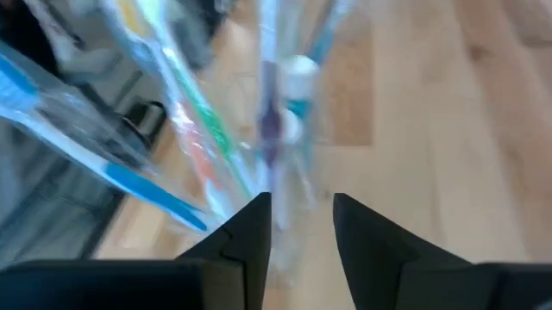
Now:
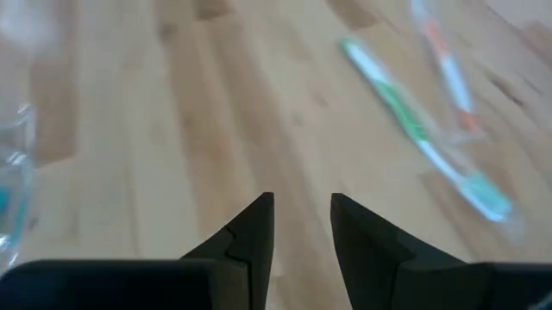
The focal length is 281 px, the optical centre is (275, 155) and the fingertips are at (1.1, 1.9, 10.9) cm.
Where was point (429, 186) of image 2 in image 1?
out of view
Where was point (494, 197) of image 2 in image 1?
out of view
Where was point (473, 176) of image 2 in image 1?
out of view
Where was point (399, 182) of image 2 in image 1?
out of view
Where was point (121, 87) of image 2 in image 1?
[421, 98]
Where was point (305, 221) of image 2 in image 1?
out of view
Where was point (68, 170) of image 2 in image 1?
[362, 159]
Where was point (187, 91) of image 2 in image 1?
[509, 120]
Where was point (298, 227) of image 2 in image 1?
out of view
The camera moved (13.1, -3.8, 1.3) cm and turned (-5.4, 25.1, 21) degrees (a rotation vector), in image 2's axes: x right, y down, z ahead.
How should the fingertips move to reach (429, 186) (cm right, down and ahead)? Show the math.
Match in image 1: out of view, so can't triangulate
Depth by eye ≈ 19.1 cm
Right of the camera = (x − centre x) × depth / focal length = (429 − 275) × 19.1 / 281 = 10.5 cm
Down from the camera = (y − centre y) × depth / focal length = (186 − 155) × 19.1 / 281 = 2.1 cm
Offset = (right, down, depth) − fingertips = (10.5, 2.1, 19.1) − (1.1, 1.9, 10.9) = (9.4, 0.2, 8.2) cm
Between the fingers? no
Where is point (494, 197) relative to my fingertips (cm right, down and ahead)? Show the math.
Match in image 1: out of view, so can't triangulate
Depth by eye ≈ 18.3 cm
Right of the camera = (x − centre x) × depth / focal length = (494 − 275) × 18.3 / 281 = 14.3 cm
Down from the camera = (y − centre y) × depth / focal length = (197 − 155) × 18.3 / 281 = 2.7 cm
Offset = (right, down, depth) − fingertips = (14.3, 2.7, 18.3) − (1.1, 1.9, 10.9) = (13.2, 0.8, 7.4) cm
Between the fingers? no
